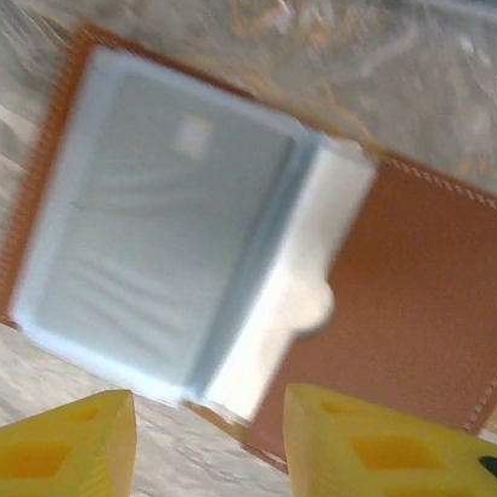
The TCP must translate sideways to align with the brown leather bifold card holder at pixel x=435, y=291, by 65 mm to the right.
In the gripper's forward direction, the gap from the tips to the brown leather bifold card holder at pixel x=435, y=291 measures 44 mm.
